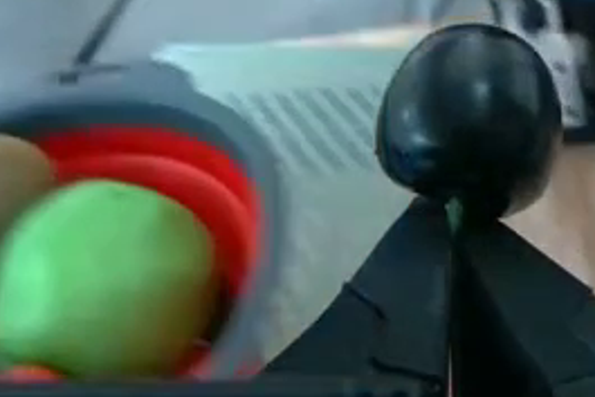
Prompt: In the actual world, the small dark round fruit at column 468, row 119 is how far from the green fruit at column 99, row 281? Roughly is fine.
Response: About 7 inches apart.

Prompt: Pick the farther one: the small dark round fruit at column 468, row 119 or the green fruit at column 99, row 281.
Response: My answer is the green fruit.

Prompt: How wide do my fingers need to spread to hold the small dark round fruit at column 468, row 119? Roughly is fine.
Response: roughly 1 inch

